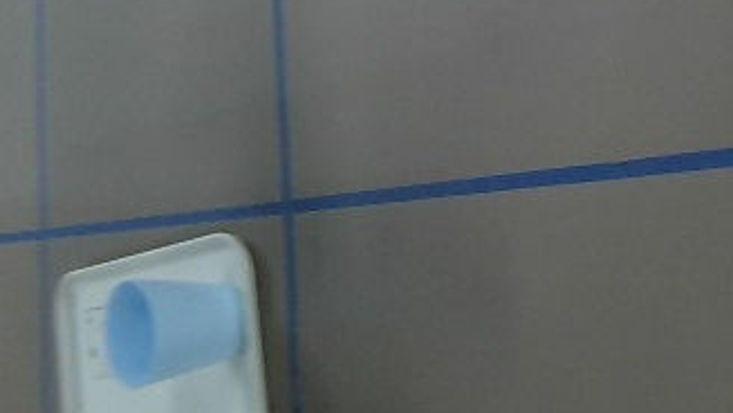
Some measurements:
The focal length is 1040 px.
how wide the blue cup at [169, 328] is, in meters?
0.066 m

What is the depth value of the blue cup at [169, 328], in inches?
28.7 in

